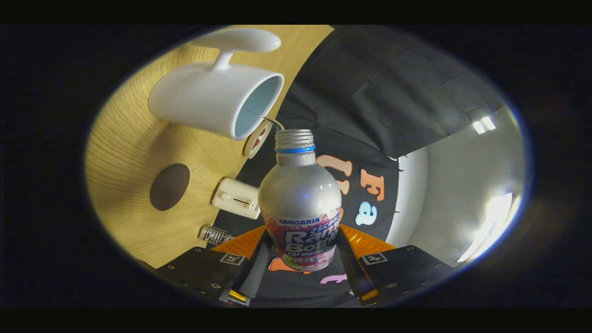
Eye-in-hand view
With the gripper opened to 4 centimetres, will the bottle at (299,188) fit between the fingers? Write 1 for yes and 0 for no. 0
Next, the distance between the white mug at (214,96) and the bottle at (299,188). Don't use digits. eight centimetres
